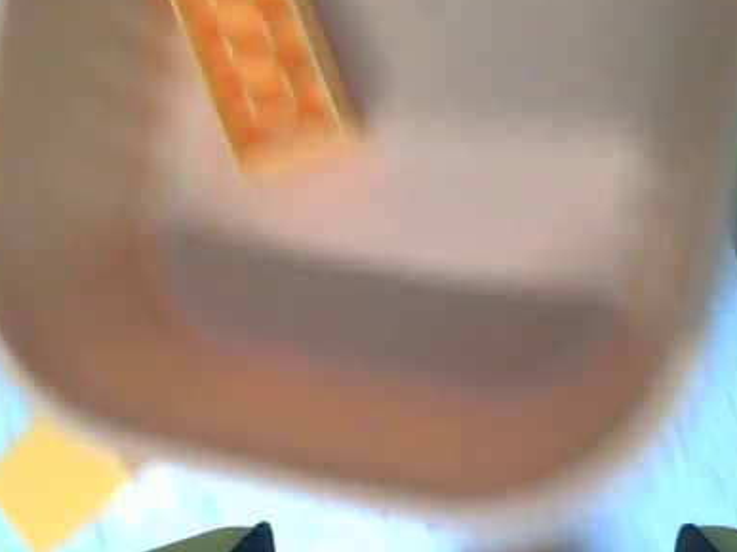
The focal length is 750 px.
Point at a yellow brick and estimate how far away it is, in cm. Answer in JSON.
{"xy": [56, 480], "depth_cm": 20.1}
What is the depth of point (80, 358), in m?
0.18
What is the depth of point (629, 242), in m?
0.20
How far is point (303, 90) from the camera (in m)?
0.19
